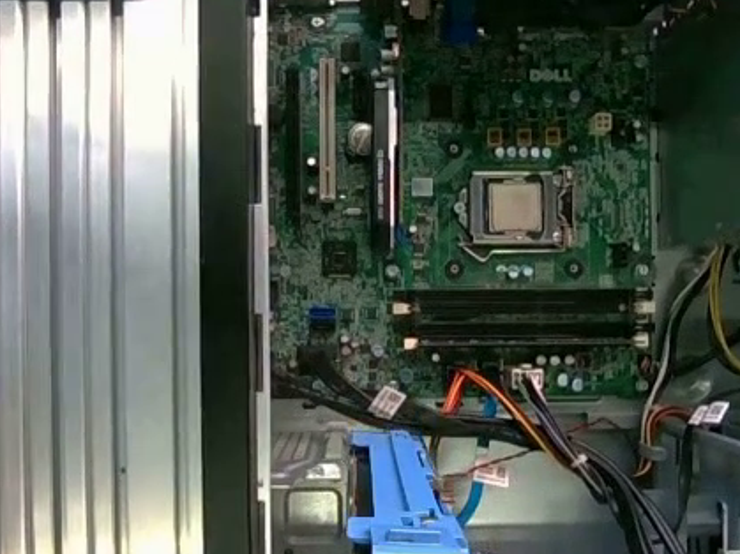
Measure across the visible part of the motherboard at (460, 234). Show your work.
Real span ≈ 20.1 cm
Edge pixels: (459, 364), (463, 40)
Span in pixels = sqrt((463 - 459)^2 + (364 - 40)^2) = 324 px
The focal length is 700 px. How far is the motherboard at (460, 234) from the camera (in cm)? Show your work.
Depth = focal length * real span / span in pixels = 700 * 20.1 / 324 = 43.4 cm
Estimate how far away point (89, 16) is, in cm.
44.4
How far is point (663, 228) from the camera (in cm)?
44.0
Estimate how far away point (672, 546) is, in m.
0.352
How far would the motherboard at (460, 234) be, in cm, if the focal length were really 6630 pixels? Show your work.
Depth = focal length * real span / span in pixels = 6630 * 20.1 / 324 = 411.3 cm
